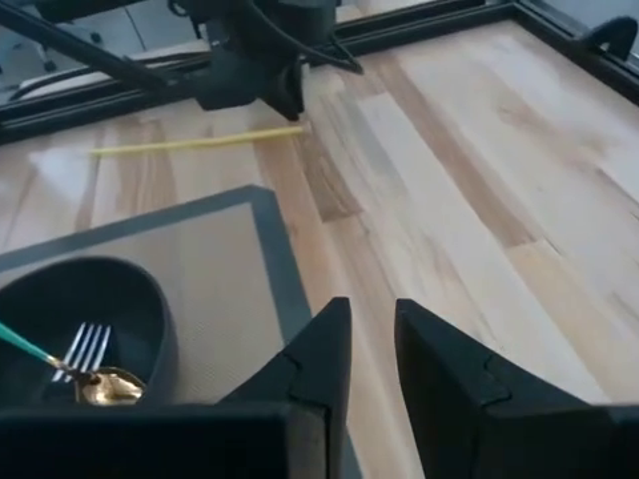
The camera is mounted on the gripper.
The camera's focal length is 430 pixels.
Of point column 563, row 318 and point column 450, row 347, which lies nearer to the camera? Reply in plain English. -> It's point column 450, row 347.
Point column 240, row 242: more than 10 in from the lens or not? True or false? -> True
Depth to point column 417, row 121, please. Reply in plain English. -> Close to 18.8 in.
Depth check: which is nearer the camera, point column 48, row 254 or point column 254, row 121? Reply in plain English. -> The closer one is point column 48, row 254.
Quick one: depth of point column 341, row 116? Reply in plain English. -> That's 19.9 in.
